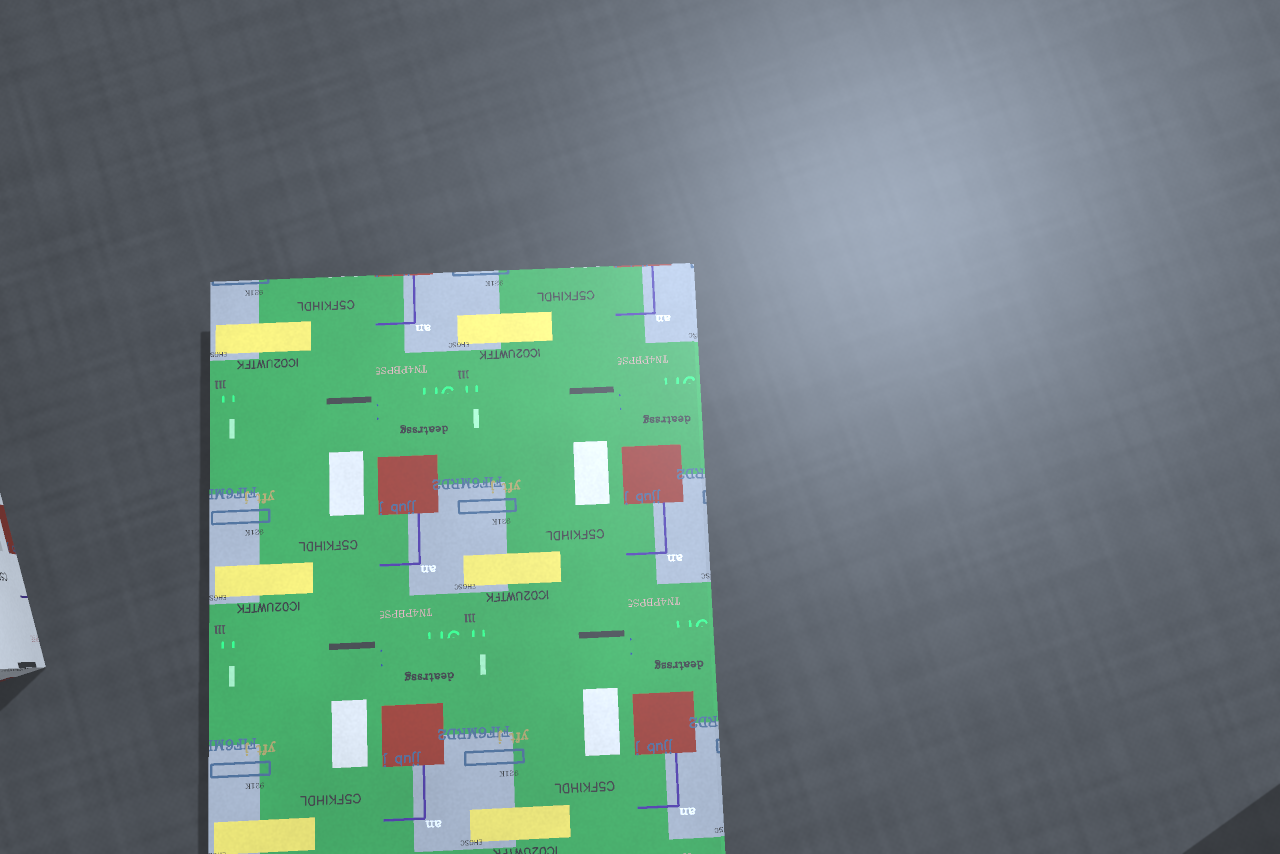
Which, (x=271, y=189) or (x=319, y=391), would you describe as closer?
(x=319, y=391)

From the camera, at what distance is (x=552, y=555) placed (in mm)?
328

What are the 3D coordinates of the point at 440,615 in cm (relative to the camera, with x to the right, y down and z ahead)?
(-4.8, 4.5, 32.5)

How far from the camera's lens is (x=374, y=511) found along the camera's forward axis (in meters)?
0.329

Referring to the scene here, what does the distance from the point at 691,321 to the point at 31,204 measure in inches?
7.07

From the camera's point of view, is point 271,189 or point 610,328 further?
point 271,189

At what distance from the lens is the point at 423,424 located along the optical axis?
0.332m

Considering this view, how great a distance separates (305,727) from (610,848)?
77 mm

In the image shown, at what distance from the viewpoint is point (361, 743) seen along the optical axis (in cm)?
32.0

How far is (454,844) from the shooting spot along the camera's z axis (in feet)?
1.039

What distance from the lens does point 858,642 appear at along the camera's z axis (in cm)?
34.8

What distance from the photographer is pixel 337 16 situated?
0.372 metres

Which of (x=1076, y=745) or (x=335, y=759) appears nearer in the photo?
(x=335, y=759)

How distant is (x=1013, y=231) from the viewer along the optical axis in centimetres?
36.6

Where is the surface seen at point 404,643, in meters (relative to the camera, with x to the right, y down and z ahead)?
(-0.056, 0.051, 0.324)

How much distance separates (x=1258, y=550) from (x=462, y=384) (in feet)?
0.688

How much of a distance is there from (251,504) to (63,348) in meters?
0.075

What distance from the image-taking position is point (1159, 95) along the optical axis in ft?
1.225

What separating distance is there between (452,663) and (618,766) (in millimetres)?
46

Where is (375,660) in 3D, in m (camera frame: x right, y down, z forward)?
(-0.063, 0.055, 0.323)

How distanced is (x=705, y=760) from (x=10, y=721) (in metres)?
0.175
